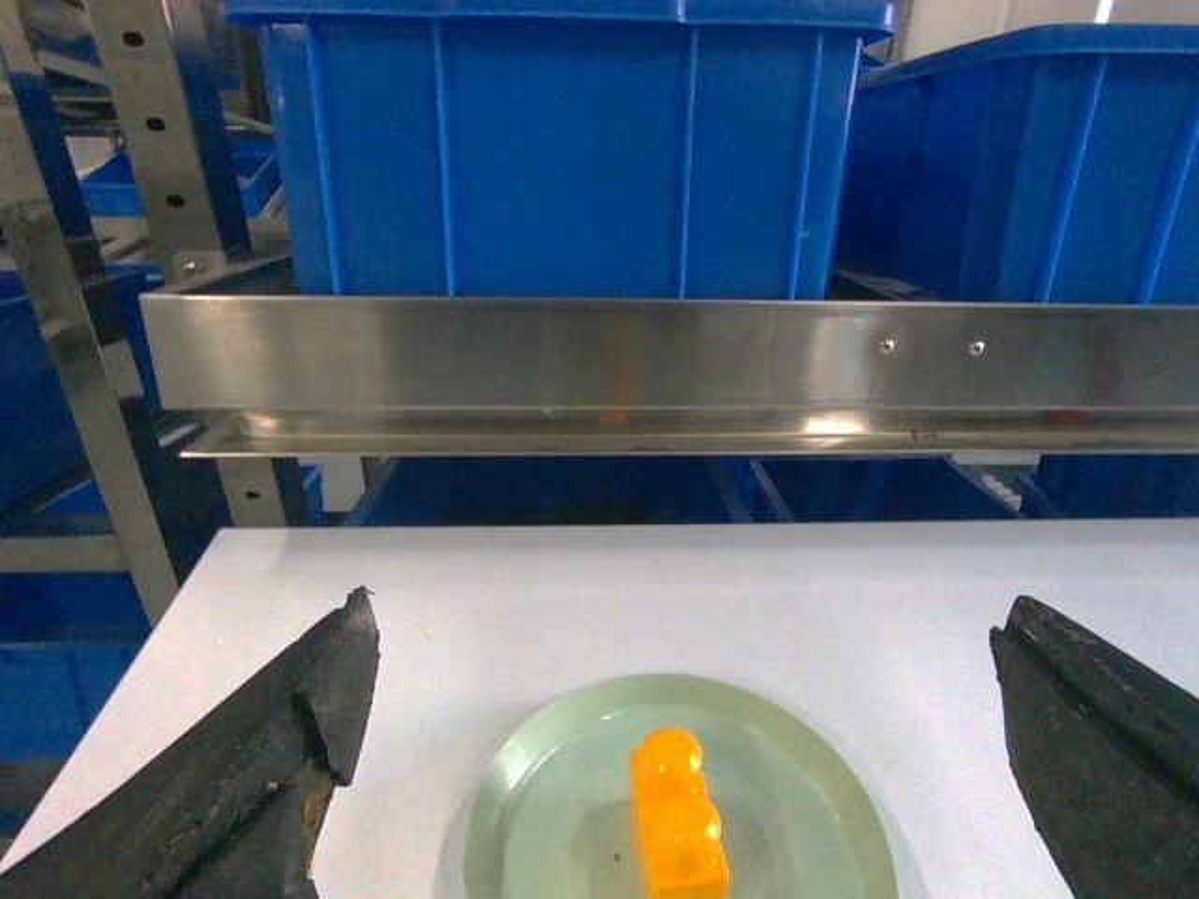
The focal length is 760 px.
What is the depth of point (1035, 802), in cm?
9.3
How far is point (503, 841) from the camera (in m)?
0.334
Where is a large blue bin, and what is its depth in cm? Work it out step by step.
Pixel: (534, 148)
Edges: (280, 148), (843, 148)
Size in the image = 843 - 280 = 563 px
Physical size ≈ 30.8 cm
Depth = focal length × physical size / size in the image = 760 × 30.8 / 563 = 41.6 cm
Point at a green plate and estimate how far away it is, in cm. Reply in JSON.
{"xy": [547, 828], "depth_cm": 34.1}
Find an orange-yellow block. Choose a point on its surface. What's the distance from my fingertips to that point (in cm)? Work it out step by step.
Where the fingertips would meet: pixel (681, 637), depth ≈ 10.0 cm
Orange-yellow block: pixel (677, 819), depth ≈ 29.8 cm
Forward = object depth - fingertip depth = 29.8 - 10.0 = 19.8 cm
Right of the fingertips ≈ 1.6 cm
Down from the fingertips ≈ 11.7 cm
Distance = √(forward² + right² + down²) = √(19.8² + 1.6² + 11.7²) = 23.1 cm
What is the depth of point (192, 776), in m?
0.069
